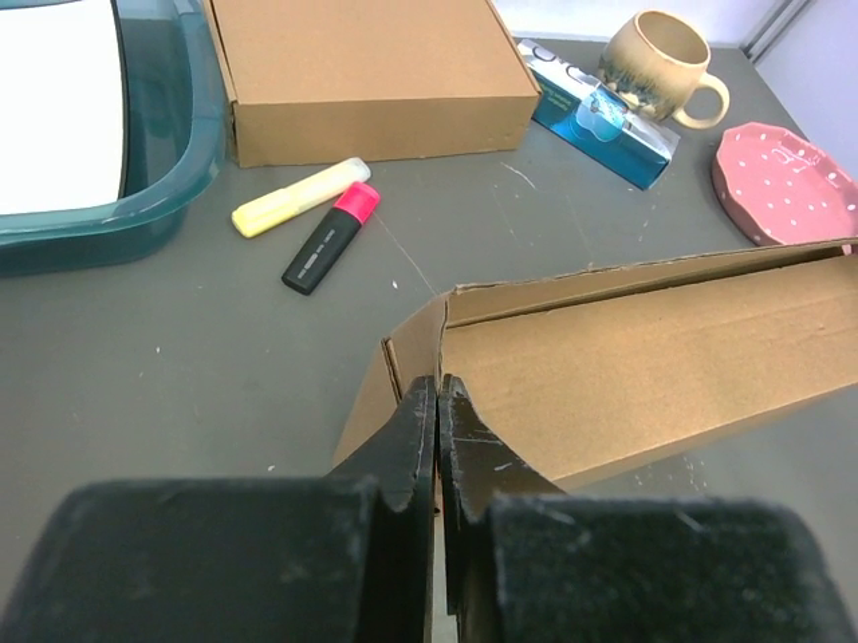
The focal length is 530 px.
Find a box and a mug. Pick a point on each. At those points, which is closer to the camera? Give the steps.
Box: pixel (331, 81), depth ≈ 39.8 cm
Mug: pixel (653, 60), depth ≈ 49.4 cm
Depths: 39.8 < 49.4
Answer: box
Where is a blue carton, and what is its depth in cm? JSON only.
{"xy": [579, 107], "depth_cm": 51.1}
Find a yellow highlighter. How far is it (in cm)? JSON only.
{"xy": [270, 210], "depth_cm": 38.5}
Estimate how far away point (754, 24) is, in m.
0.74
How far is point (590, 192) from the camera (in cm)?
50.7
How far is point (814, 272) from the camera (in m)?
0.25
